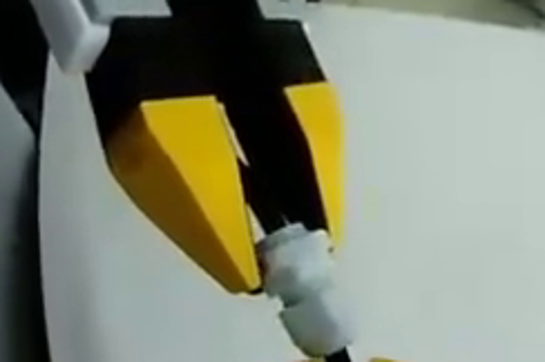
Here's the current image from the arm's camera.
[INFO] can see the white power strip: no
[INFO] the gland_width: 1.5 cm
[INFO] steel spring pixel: not found
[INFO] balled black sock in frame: no
